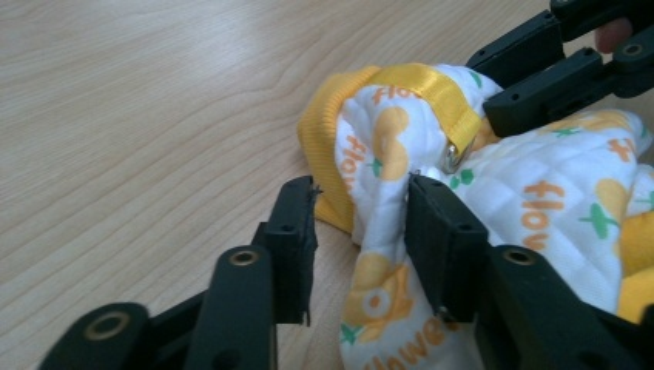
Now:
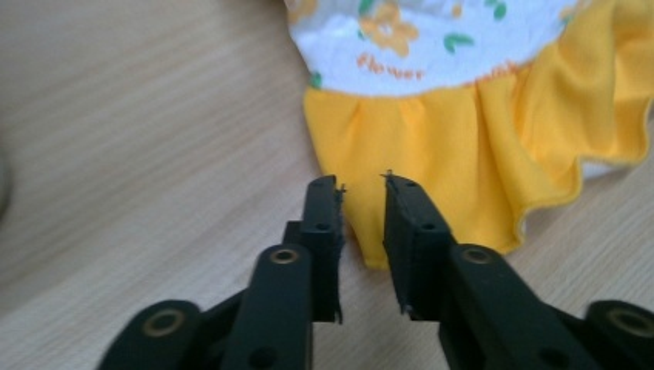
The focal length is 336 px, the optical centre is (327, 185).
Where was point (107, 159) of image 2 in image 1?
out of view
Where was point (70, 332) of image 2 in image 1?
out of view
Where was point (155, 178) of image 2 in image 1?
out of view
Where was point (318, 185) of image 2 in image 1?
on the gripper
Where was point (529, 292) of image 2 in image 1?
on the gripper
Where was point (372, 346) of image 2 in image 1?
out of view
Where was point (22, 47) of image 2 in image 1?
out of view
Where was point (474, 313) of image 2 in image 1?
on the gripper
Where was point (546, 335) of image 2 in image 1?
on the gripper
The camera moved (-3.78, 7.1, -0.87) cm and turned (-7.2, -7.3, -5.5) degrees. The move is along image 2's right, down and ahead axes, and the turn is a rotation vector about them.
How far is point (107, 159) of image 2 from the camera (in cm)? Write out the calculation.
Same point in image 1: out of view, so can't triangulate
Depth by eye ~ 13.3 cm
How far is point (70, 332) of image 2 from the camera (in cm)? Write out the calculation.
Same point in image 1: out of view, so can't triangulate
Depth by eye ~ 10.8 cm
